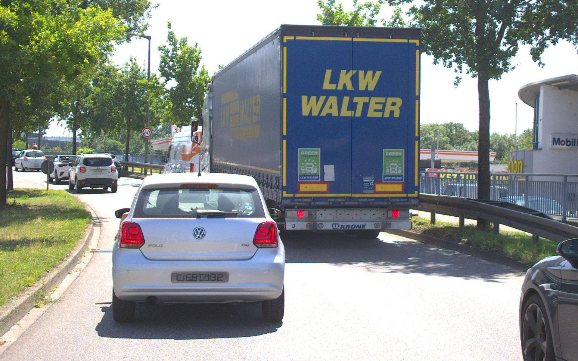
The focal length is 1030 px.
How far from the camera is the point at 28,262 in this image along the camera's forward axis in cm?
1383

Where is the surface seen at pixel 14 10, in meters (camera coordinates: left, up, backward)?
(4.51, 2.73, -17.06)

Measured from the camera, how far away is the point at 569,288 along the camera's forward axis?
265 inches

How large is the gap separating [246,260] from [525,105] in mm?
52247

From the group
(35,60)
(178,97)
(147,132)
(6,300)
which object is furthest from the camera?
(147,132)

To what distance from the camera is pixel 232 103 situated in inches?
1114

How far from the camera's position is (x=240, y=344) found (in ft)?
29.0

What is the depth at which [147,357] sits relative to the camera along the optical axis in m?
8.23

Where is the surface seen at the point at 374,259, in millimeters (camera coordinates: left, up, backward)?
(-1429, -1340, -16899)

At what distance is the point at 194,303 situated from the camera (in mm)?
9370

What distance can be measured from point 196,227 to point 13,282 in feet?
10.7

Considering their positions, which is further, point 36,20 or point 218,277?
point 36,20

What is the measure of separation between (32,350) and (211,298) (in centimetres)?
167

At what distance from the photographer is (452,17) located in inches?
821

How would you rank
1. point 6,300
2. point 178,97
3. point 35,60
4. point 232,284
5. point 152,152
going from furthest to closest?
point 152,152 → point 178,97 → point 35,60 → point 6,300 → point 232,284

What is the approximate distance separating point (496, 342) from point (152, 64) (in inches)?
2333

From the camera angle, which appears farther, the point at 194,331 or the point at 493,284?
the point at 493,284

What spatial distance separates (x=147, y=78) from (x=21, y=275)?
54.5m

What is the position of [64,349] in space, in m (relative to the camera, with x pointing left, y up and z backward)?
(1.84, -1.42, -8.54)

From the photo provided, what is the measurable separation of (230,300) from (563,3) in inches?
510

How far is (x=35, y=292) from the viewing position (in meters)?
11.2

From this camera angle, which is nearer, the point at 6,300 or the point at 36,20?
the point at 6,300

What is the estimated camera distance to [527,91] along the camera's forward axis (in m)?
48.3
